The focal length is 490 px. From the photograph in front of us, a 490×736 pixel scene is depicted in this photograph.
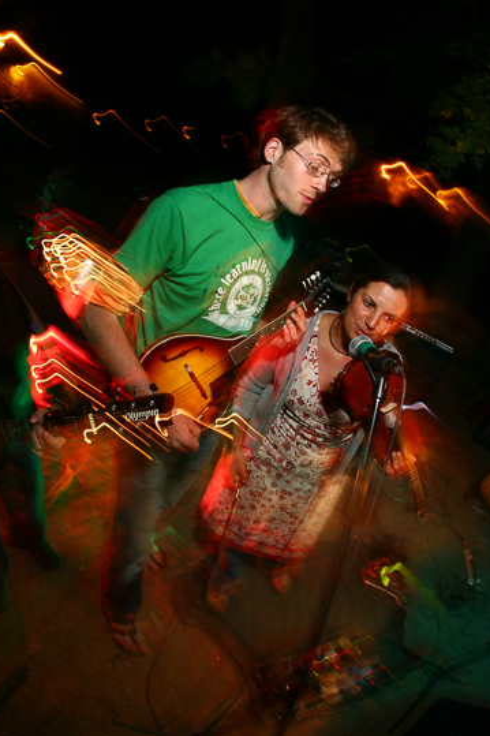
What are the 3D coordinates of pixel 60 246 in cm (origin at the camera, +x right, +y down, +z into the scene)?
(-153, -101, 418)

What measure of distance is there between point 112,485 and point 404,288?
274 cm

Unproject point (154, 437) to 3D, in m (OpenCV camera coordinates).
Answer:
(-0.45, 0.35, 2.50)

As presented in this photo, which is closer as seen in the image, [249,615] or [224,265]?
[224,265]

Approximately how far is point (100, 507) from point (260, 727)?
1831mm

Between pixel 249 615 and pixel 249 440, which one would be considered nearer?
pixel 249 440

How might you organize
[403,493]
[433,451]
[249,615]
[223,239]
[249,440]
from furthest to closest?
1. [433,451]
2. [403,493]
3. [249,615]
4. [249,440]
5. [223,239]

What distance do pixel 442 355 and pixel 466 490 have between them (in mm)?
1819

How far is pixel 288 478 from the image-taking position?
291 centimetres

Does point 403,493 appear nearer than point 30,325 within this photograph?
No

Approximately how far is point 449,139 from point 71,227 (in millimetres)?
3902

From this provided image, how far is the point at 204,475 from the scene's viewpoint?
14.7 feet

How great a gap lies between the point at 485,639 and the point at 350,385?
2932 millimetres

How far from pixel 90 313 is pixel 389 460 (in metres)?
1.58

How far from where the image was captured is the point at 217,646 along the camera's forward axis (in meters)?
3.12

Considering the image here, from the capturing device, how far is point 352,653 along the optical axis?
3.30m

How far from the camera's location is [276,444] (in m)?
2.86

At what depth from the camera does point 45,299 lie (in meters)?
2.72

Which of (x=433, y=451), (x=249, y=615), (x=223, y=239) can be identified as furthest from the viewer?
(x=433, y=451)

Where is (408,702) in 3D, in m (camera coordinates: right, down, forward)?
(1.11, 2.26, 3.28)

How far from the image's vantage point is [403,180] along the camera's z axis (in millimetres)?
8843

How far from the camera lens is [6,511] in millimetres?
3229

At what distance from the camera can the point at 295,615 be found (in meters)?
3.45
